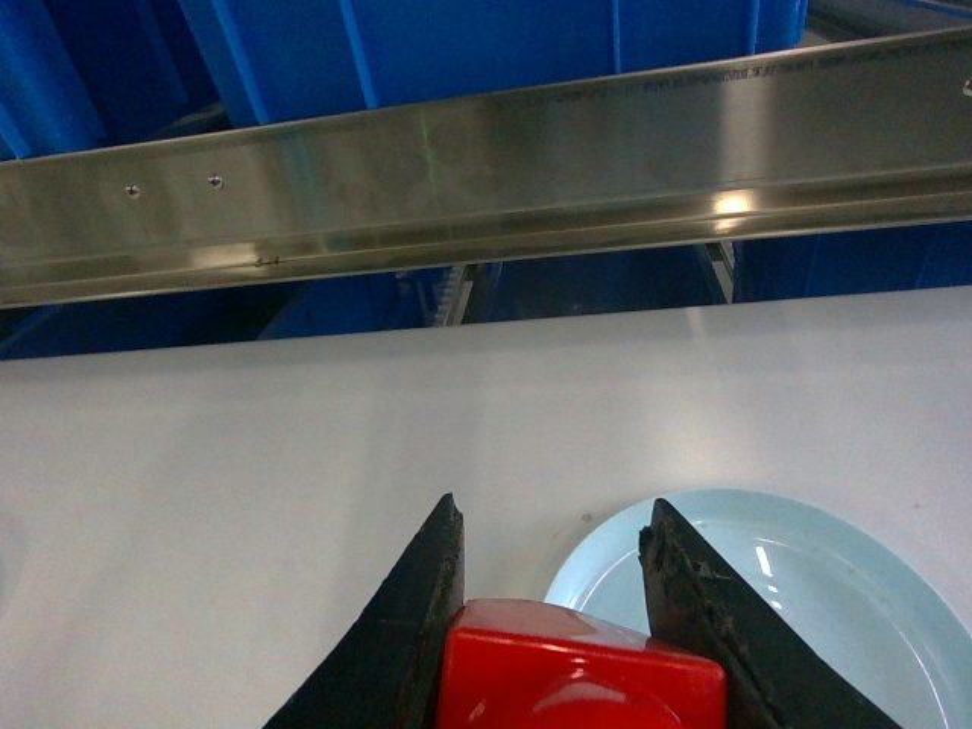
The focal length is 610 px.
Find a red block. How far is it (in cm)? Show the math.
Pixel: (585, 675)
Endpoints: (444, 663), (716, 663)
Size in pixels = 716 − 444 = 272 px
Physical size ≈ 3.2 cm
Depth = focal length × physical size ÷ size in pixels = 610 × 3.2 ÷ 272 = 7.2 cm
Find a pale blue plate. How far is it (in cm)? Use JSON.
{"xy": [820, 594], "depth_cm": 28.2}
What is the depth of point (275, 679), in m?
0.302
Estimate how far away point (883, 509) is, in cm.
31.2
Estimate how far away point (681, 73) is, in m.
0.302
